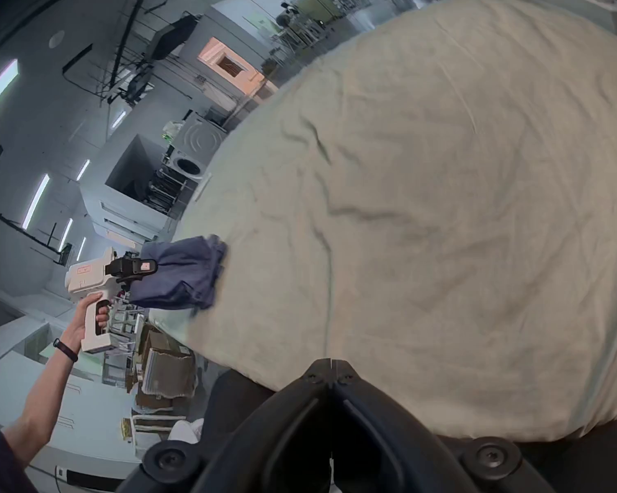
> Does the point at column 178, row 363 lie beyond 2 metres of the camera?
no
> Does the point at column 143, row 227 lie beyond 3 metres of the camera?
yes
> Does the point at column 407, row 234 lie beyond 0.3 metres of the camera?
no
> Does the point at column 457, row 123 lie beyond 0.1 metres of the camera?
yes
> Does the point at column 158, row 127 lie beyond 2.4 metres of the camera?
yes
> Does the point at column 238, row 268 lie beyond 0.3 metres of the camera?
yes
